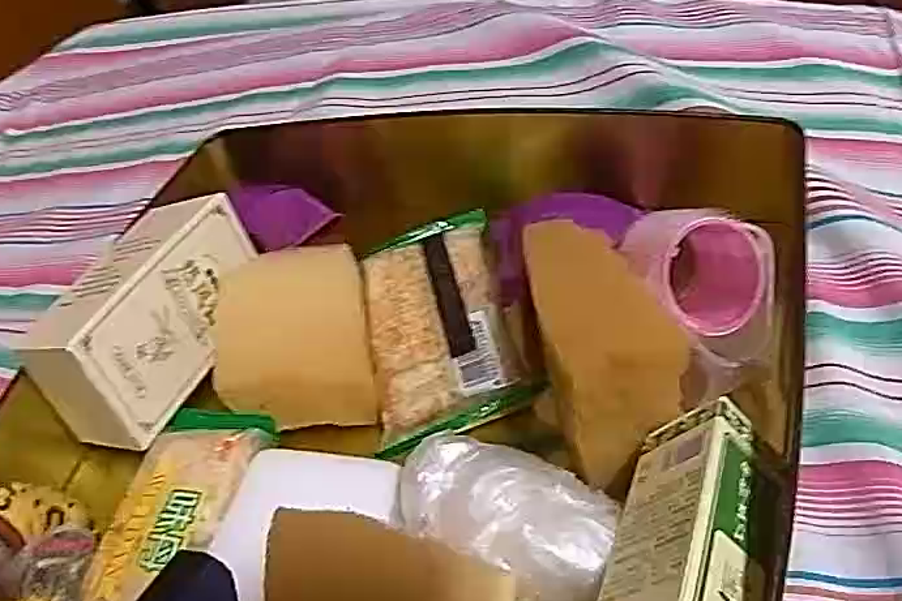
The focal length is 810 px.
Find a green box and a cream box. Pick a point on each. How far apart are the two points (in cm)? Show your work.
Green box: at (689, 544), depth ≈ 17.4 cm
Cream box: at (144, 322), depth ≈ 25.9 cm
Gap in the image plane ≈ 18.5 cm
Depth gap = 25.9 - 17.4 = 8.5 cm
Straight-line distance = √(gap in the image plane² + depth gap²) = √(18.5² + 8.5²) = 20.4 cm
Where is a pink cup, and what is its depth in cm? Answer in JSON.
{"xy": [709, 277], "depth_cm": 22.0}
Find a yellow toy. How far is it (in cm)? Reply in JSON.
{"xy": [7, 576], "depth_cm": 20.0}
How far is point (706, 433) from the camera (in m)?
0.20
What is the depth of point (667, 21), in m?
0.44
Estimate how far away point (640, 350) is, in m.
0.21
